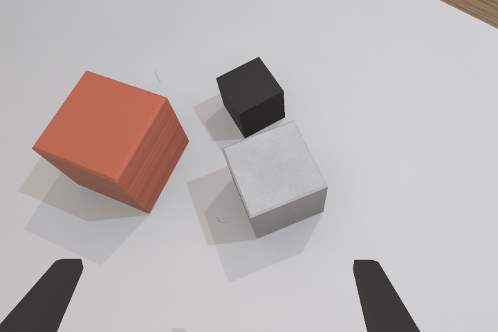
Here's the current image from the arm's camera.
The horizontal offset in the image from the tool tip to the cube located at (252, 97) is 8 mm right.
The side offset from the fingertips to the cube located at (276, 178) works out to 20 mm right.
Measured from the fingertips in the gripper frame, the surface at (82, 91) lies 83 mm left, 2 mm up and 128 mm forward.
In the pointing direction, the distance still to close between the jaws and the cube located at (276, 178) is 88 mm.
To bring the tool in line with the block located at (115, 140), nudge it left.
